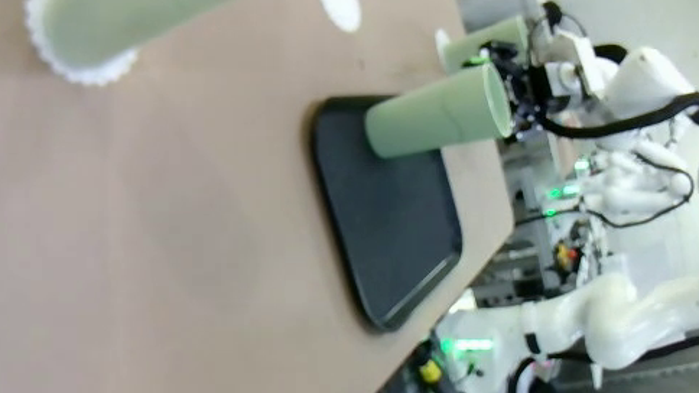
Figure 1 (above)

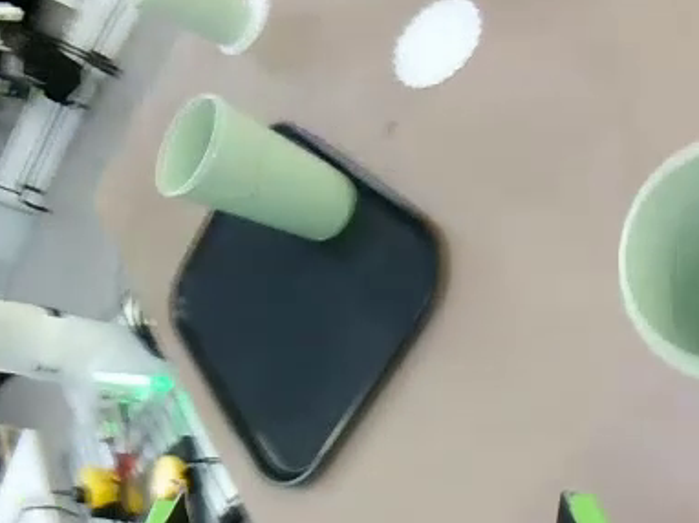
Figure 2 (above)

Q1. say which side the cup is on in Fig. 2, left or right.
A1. left

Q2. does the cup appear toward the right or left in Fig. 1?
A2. right

